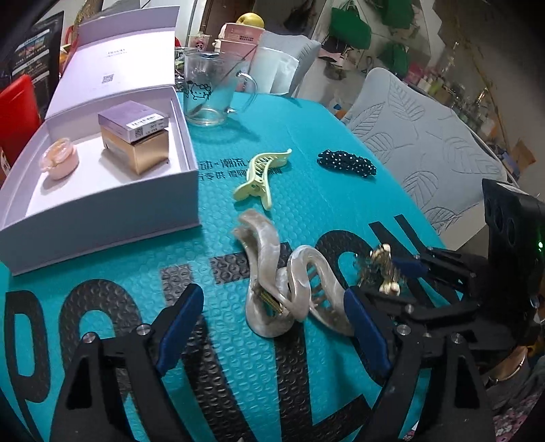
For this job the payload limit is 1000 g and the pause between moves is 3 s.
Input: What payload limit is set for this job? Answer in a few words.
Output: 1000 g
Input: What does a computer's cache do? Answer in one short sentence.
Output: It keeps frequently used data close at hand so it can be reached faster.
Input: The black dotted clip located at [347, 163] is less than 0.2m from camera, true?
Output: No.
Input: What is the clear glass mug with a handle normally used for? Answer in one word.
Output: Drinking
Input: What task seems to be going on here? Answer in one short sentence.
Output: The gripper seems to be picking up small items to put away in the open box.
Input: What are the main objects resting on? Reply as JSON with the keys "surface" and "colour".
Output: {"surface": "patterned tablecloth", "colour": "teal and black"}
